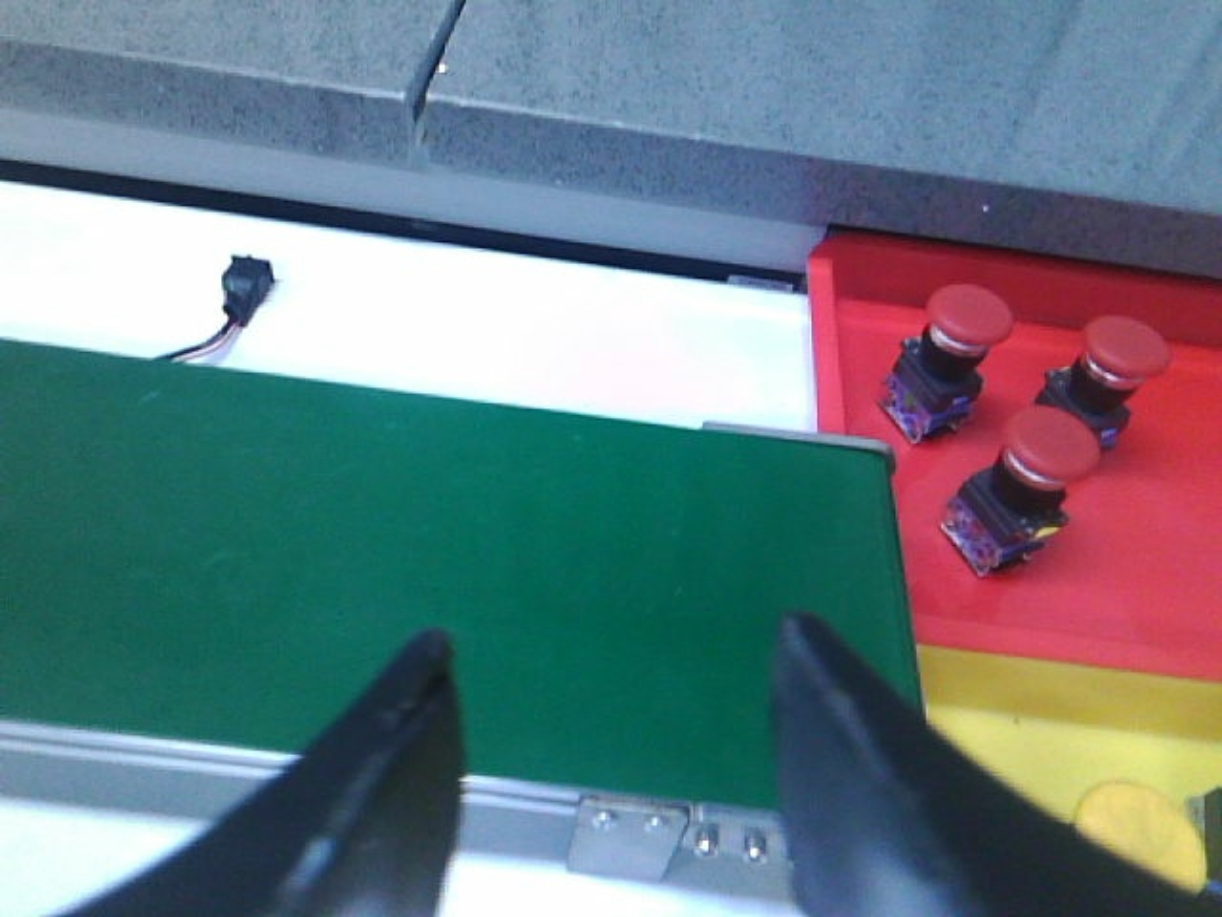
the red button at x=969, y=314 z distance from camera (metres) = 0.422
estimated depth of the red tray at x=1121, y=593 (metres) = 0.423
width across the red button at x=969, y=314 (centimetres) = 3.6
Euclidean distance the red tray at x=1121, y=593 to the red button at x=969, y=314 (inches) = 5.6
